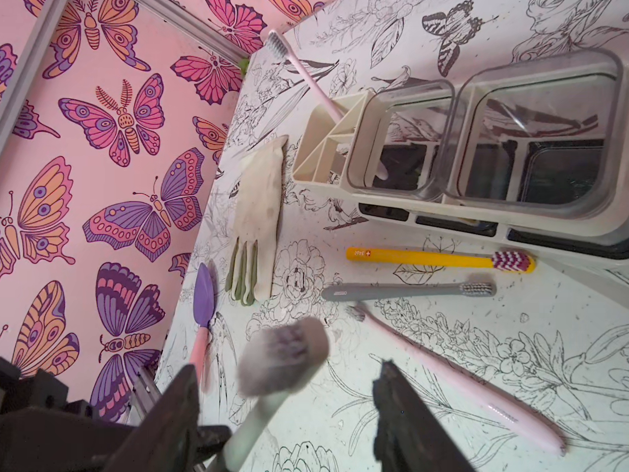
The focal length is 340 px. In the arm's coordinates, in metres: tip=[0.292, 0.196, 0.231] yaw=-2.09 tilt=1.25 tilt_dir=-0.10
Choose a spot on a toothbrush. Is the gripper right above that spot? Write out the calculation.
Toothbrush: pixel (517, 416)
Going straight down, the gripper lands at: (569, 413)
Error right in the image ≈ -0.028 m
Error up in the image ≈ -0.001 m
Image right, in the arm's axes = (cos(yaw), sin(yaw)) = (cos(-2.09), sin(-2.09)) = (-0.496, -0.868)
Image up, in the arm's axes = (-sin(yaw), cos(yaw)) = (0.868, -0.496)
Move = error right × image right + error up × image up = -0.028 × (-0.496, -0.868) + (-0.001) × (0.868, -0.496) = (0.013, 0.025) m
New position = tip + move = (0.292, 0.196) + (0.013, 0.025) = (0.305, 0.221) m
Length of the move = √(0.013² + 0.025²) = 0.028 m
Lined up (within 0.02 m)? 0.028 ≥ 0.02, so no
